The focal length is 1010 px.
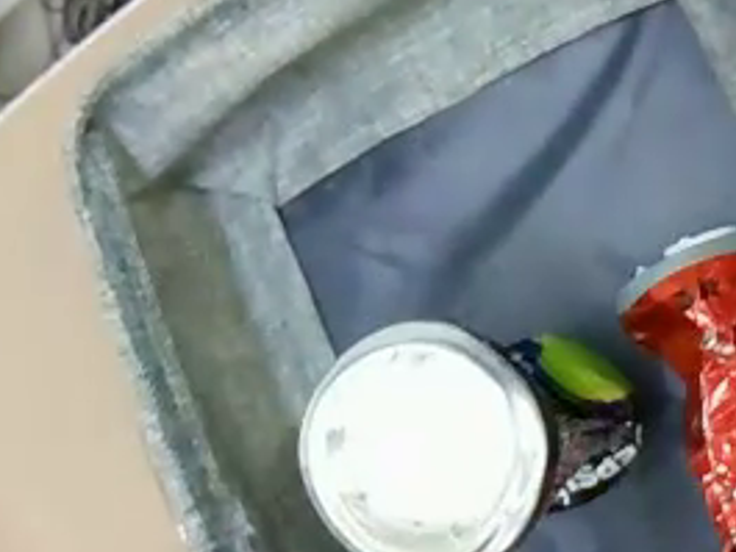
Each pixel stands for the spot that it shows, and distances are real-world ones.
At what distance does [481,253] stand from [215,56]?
0.361 feet

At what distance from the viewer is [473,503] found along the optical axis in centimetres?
20.1

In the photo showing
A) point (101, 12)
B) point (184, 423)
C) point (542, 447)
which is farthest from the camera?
point (101, 12)

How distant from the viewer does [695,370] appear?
0.882 feet

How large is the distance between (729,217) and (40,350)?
0.296m

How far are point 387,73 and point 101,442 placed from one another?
19.7 cm

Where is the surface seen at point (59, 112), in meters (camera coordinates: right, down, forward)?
(-0.141, -0.075, 0.440)

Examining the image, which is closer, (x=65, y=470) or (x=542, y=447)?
(x=542, y=447)

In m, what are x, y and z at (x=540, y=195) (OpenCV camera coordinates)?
(0.057, -0.027, 0.331)

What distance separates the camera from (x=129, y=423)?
40.9 cm

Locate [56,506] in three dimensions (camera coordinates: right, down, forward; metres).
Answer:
(-0.140, 0.099, 0.425)

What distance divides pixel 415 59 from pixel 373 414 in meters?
0.168

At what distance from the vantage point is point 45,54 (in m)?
1.540

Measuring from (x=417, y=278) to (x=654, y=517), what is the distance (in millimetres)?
114

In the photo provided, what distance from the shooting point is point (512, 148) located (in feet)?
1.101

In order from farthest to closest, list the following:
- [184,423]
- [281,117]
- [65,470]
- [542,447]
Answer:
[65,470] → [281,117] → [184,423] → [542,447]

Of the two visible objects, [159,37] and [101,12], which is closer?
[159,37]

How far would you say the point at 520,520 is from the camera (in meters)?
0.200

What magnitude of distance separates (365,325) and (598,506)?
10.2 centimetres

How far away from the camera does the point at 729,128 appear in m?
0.305

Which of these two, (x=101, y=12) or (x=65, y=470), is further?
(x=101, y=12)

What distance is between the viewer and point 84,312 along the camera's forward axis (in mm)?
424

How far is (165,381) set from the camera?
30.6 centimetres
